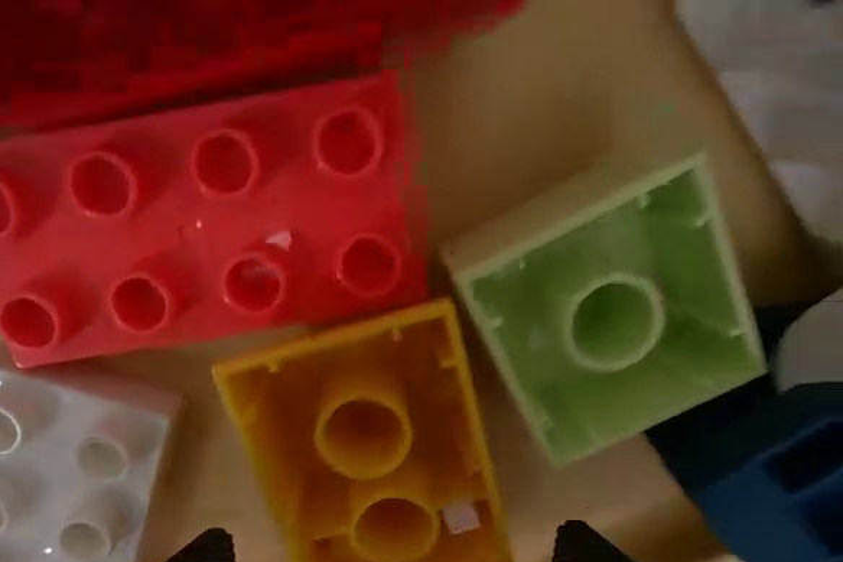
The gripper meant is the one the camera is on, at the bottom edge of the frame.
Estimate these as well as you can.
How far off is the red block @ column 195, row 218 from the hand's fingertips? 6 cm.
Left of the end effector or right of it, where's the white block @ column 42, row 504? Left.
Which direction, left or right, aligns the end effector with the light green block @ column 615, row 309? Right.
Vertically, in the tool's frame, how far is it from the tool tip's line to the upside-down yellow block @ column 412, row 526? 1 cm up.
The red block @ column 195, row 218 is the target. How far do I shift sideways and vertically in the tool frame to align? 3 cm left, then 5 cm up.
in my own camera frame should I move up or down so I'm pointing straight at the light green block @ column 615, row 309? Up.
